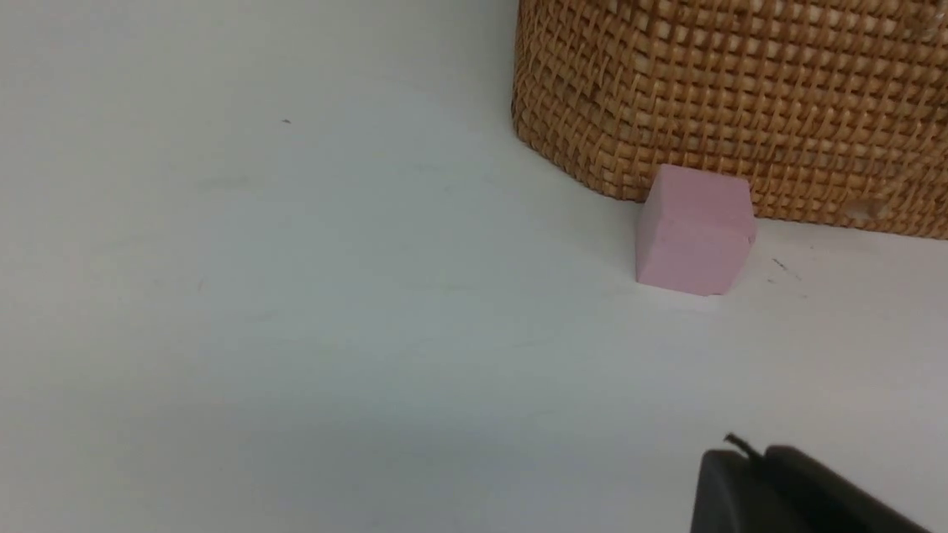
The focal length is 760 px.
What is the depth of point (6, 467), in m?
0.224
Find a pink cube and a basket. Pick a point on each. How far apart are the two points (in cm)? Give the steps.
Pink cube: pixel (697, 221), depth: about 28.0 cm
Basket: pixel (817, 97), depth: about 29.4 cm
Gap across the image: about 7.0 cm
Depth gap = 29.4 - 28.0 = 1.4 cm
Distance = sqrt(gap across the image^2 + depth gap^2) = sqrt(7.0^2 + 1.4^2) = 7.1 cm
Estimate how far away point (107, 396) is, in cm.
24.5
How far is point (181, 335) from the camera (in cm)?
26.5
